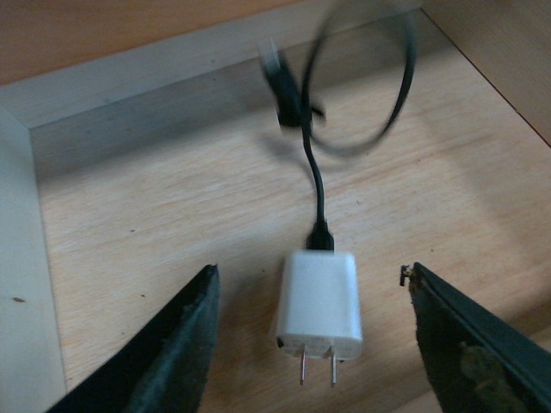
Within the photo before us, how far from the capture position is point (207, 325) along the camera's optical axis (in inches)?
3.39

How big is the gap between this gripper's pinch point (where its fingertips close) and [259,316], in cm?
10.5

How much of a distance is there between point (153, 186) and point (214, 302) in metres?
0.161

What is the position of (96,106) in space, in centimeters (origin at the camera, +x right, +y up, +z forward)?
(-13.7, 8.1, 26.2)

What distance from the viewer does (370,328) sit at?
0.194 m

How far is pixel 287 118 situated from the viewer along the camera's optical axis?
206 mm

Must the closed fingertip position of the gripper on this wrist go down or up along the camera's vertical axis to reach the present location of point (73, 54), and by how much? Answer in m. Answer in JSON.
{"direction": "up", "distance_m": 0.078}

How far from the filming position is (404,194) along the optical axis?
0.235 m

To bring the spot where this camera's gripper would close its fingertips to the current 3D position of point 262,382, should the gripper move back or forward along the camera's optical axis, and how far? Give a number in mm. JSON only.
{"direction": "forward", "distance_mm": 80}

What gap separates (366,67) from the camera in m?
0.290

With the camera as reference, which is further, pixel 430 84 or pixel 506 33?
pixel 430 84

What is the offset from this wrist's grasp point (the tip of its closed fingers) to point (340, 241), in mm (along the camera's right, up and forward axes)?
(33, 2, 116)

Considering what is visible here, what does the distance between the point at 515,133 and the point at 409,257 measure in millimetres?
138

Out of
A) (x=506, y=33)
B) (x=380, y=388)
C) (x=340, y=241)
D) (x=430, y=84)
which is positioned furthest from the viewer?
(x=430, y=84)

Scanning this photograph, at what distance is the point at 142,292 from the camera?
0.203 m

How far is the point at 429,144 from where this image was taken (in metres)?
0.254

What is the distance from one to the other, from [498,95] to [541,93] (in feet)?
0.118

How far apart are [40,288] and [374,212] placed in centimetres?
20.4

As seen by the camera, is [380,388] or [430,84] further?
[430,84]

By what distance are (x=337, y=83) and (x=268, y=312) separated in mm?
190

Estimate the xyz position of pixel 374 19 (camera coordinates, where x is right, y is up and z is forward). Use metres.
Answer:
(0.092, 0.178, 0.315)

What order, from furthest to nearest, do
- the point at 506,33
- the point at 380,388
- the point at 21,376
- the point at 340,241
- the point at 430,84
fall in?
the point at 430,84 → the point at 506,33 → the point at 340,241 → the point at 380,388 → the point at 21,376

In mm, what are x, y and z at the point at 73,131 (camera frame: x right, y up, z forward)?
(-149, 59, 252)

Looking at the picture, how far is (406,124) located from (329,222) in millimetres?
106

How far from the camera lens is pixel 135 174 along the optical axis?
0.784 ft

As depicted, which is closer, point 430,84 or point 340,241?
point 340,241

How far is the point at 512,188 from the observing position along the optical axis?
23.6cm
